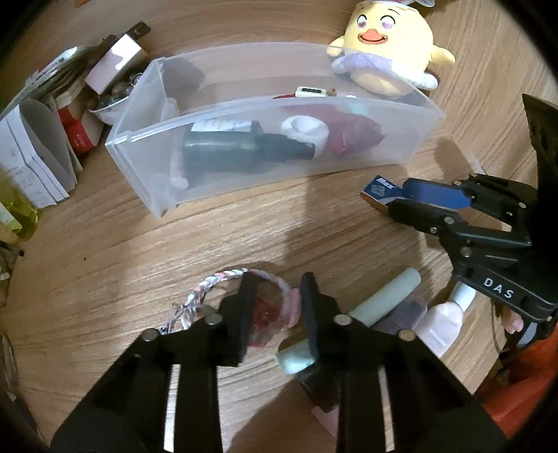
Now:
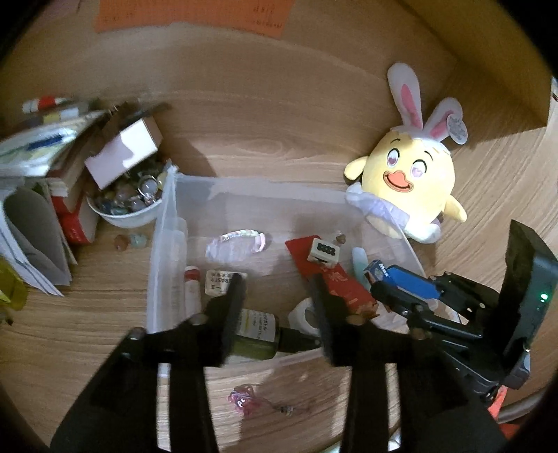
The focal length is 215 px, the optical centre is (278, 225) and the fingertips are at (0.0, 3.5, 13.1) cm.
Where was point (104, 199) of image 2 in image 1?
[103, 100]
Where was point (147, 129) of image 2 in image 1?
[132, 38]
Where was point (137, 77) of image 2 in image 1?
[119, 20]
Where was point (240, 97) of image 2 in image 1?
[212, 6]
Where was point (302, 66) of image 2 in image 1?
out of view
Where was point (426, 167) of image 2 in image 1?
[394, 20]
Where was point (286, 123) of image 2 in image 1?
[260, 16]
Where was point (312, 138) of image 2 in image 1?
[288, 26]
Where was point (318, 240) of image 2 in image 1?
[304, 87]
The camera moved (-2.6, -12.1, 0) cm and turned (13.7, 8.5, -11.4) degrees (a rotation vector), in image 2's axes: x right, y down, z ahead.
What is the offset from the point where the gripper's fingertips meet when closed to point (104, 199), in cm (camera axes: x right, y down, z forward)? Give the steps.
Same point in image 1: (103, 100)
Lens distortion: too large to triangulate
Depth by eye ≈ 15.4 cm
Right of the camera ≈ -16.6 cm
Down from the camera ≈ -2.5 cm
Offset = (right, down, depth) - fingertips = (-16.6, -2.5, 15.4) - (0.0, 3.5, 13.1) = (-16.6, -6.0, 2.3) cm
Between the fingers? no
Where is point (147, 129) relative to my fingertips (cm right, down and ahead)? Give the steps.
Same point in image 1: (132, 38)
Lens distortion: too large to triangulate
Depth by eye ≈ 14.8 cm
Right of the camera ≈ -11.4 cm
Down from the camera ≈ -8.4 cm
Offset = (right, down, depth) - fingertips = (-11.4, -8.4, 14.8) - (0.0, 3.5, 13.1) = (-11.4, -11.9, 1.7) cm
Between the fingers? no
